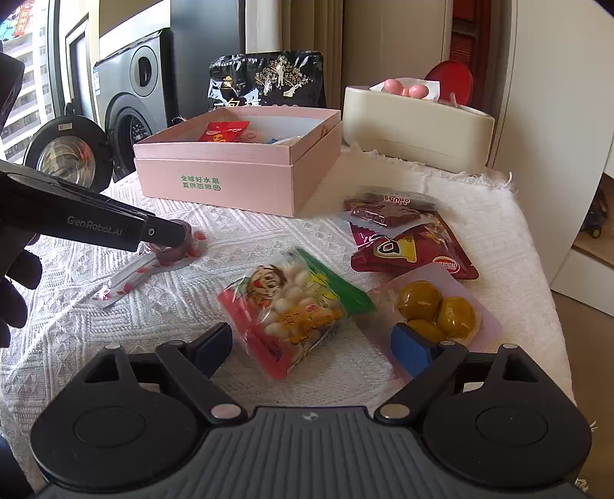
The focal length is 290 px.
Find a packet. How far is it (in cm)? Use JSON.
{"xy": [282, 309], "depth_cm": 15.1}
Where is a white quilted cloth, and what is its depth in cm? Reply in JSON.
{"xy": [152, 307], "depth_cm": 16.7}
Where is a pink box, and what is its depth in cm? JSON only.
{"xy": [273, 179], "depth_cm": 23.4}
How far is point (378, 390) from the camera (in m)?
0.13
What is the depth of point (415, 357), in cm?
10.0
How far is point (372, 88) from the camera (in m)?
0.39
